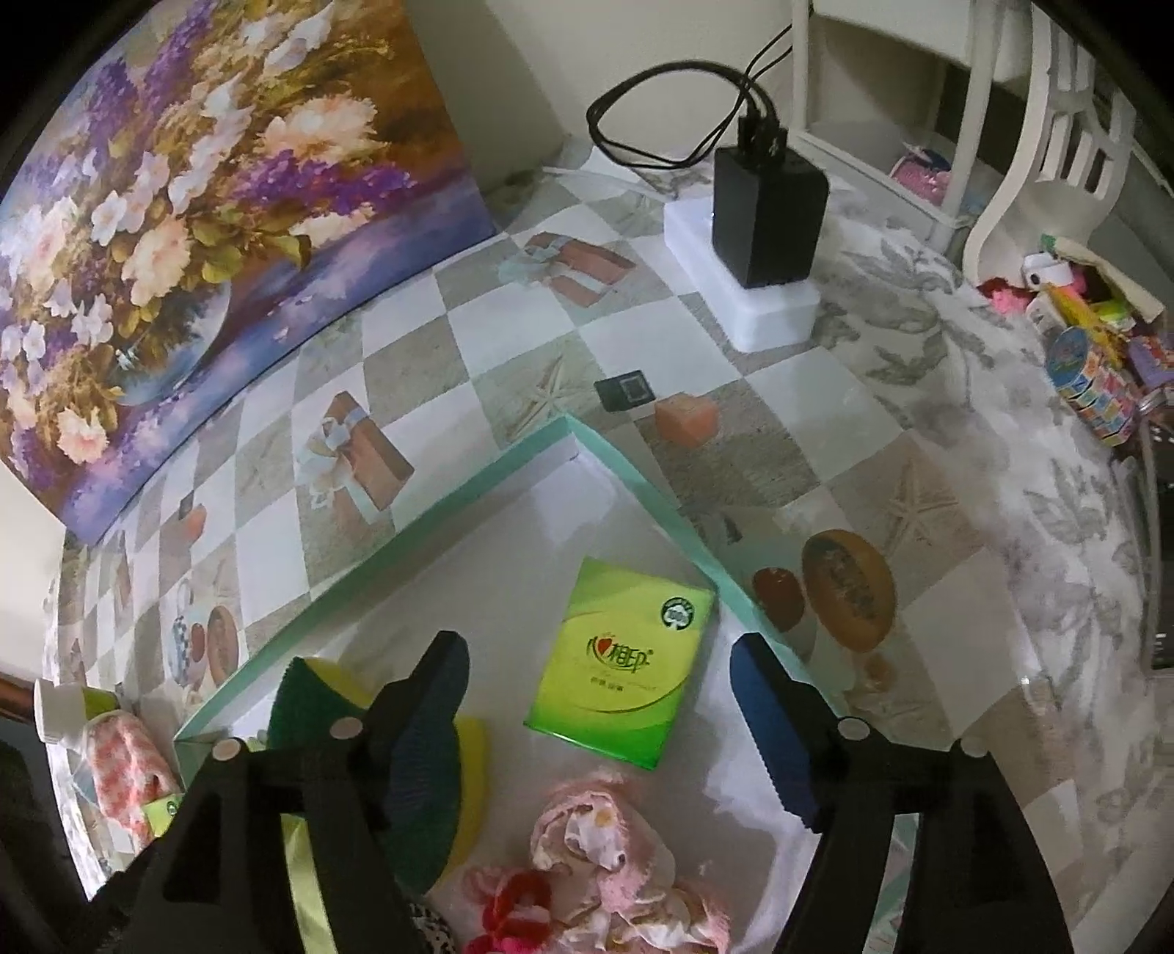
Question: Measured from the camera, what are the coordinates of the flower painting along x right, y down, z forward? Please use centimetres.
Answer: (-17.4, -22.7, 20.2)

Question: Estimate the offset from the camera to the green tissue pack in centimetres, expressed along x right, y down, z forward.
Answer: (1.1, 3.8, 14.1)

